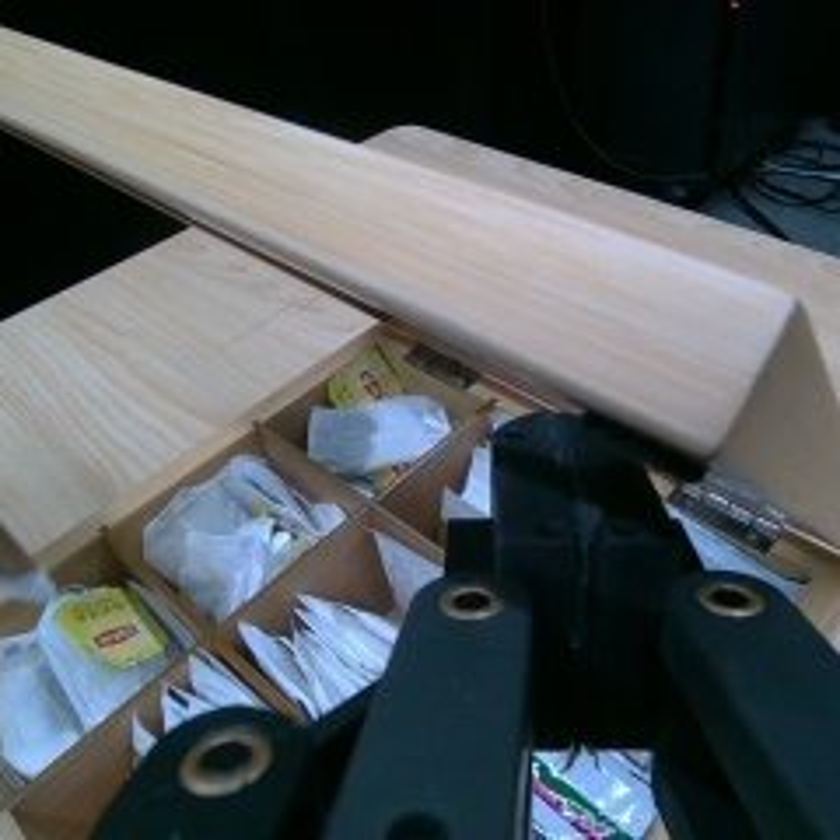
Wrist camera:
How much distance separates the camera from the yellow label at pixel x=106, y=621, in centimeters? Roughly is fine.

26 cm.

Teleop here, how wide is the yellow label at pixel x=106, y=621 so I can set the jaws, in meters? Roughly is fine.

0.02 m.

